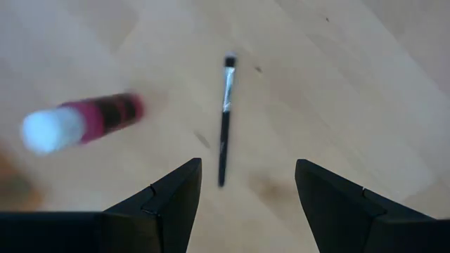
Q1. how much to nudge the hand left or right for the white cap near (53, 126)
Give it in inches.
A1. Looks like 4.8 inches to the left.

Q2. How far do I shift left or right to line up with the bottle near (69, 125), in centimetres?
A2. It comes to 11.5 centimetres to the left.

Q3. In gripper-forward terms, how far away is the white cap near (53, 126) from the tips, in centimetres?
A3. 3.9 centimetres forward.

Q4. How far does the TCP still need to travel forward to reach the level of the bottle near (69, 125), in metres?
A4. Approx. 0.045 metres.

